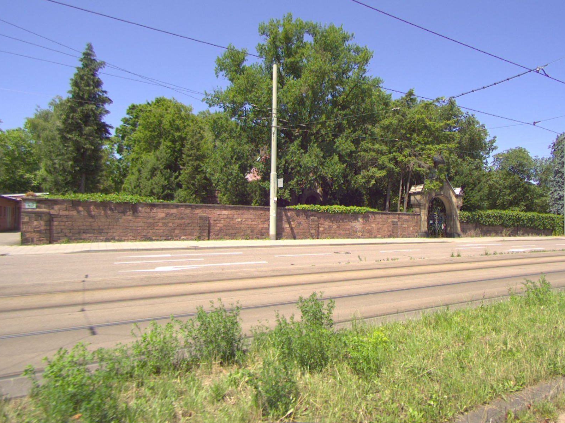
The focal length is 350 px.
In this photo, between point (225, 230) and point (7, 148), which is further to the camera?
point (7, 148)

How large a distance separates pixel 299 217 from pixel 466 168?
17220mm

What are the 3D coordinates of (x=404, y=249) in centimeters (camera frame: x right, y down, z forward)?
(621, 184, 1742)

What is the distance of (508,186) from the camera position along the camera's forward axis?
48679 mm

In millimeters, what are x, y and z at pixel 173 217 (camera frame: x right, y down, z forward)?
(-5883, 318, 19077)

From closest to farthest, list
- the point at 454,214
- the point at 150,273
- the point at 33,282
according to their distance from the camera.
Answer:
1. the point at 33,282
2. the point at 150,273
3. the point at 454,214

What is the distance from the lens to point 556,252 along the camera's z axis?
1671 cm

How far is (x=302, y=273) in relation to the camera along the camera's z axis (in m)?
9.65

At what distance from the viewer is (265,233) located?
847 inches

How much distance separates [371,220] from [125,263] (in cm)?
1838

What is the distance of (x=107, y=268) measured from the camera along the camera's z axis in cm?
1040

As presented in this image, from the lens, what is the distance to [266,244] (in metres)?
17.8

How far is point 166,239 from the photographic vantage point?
17.8 m

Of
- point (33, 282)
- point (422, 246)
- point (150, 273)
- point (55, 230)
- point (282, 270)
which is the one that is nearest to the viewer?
point (33, 282)

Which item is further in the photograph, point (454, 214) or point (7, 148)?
point (7, 148)

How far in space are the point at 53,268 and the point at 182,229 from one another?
8.99 m

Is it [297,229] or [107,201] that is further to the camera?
[297,229]

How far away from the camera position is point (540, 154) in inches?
2055

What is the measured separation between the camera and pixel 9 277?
29.7 feet

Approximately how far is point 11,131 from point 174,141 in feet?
181

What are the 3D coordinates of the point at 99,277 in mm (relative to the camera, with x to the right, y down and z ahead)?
(-4416, 1546, 8614)

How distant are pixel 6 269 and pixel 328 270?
8946 millimetres

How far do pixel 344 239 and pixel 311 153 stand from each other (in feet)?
31.0
